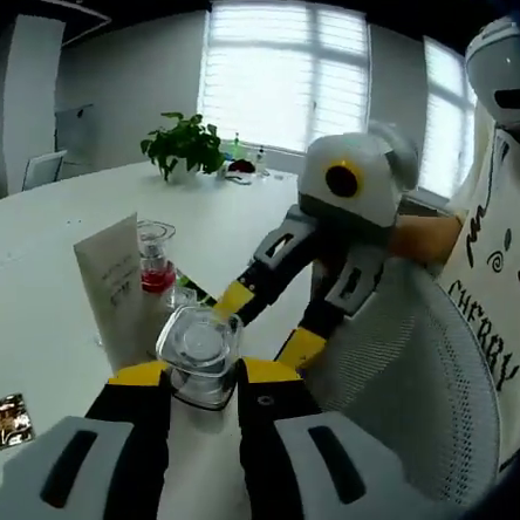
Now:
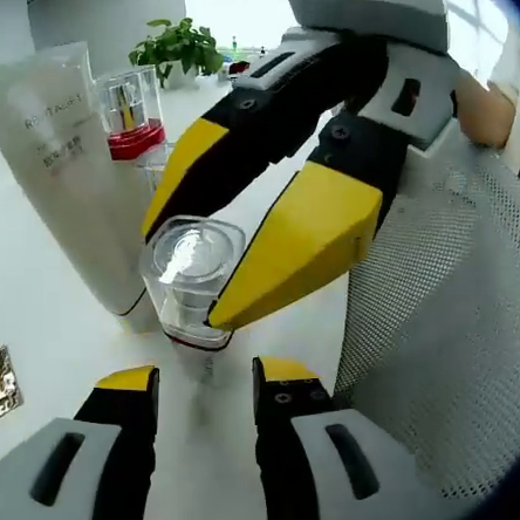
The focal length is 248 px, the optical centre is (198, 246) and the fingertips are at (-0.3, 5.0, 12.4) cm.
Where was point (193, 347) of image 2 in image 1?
[197, 407]
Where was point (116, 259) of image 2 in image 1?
[135, 357]
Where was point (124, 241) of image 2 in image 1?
[142, 345]
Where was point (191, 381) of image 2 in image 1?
[193, 427]
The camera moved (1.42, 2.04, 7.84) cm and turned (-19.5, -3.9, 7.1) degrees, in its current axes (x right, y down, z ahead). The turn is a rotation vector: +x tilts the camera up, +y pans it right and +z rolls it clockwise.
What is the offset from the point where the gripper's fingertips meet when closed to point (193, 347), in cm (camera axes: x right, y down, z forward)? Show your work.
In image 1: (197, 407)
Lens distortion: too large to triangulate
Depth ≈ 10.3 cm
Right of the camera ≈ -0.2 cm
Down from the camera ≈ 4.5 cm
Offset = (right, down, depth) - fingertips = (-0.2, 4.5, 10.3) - (-0.3, 5.0, 12.4) = (0.1, -0.5, -2.1) cm
Would closing now pinch that exact spot? yes
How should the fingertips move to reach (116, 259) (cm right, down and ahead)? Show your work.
In image 1: (135, 357)
Lens distortion: noticeable, but triangulation still works here
Corrected for the turn = (135, 357) rotated by (19.5, 3.9, -7.1) degrees = (165, 270)
Parallax in x = 165 - 116 = 49 px
Pixels from centre = 165 - 198 = -33 px
Depth = (focal length * move right - pixels from centre * move ahead) / parallax = (248 * 1.42 - (-33) * 7.84) / 49 = (352.16 - (-258.72)) / 49 = 610.88 / 49 = 12.5 cm
Right of the camera ≈ -4.3 cm
Down from the camera ≈ 0.7 cm
Offset = (right, down, depth) - fingertips = (-4.3, 0.7, 12.5) - (-0.3, 5.0, 12.4) = (-4.0, -4.3, 0.1) cm
Would closing now pinch that exact spot? no
